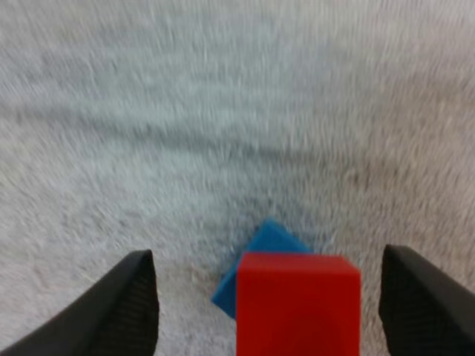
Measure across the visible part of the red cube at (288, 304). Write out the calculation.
True size ≈ 3.5 cm
Edges: (237, 304), (360, 304)
Apparent size = 360 − 237 = 123 px
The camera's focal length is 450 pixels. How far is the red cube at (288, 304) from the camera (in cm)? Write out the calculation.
Depth = focal length × true size / apparent size = 450 × 3.5 / 123 = 12.8 cm
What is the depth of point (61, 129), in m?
0.23
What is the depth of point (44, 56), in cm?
22.5
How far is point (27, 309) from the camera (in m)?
0.23
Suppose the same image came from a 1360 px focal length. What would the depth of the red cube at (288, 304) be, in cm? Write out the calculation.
Depth = focal length × true size / apparent size = 1360 × 3.5 / 123 = 38.7 cm
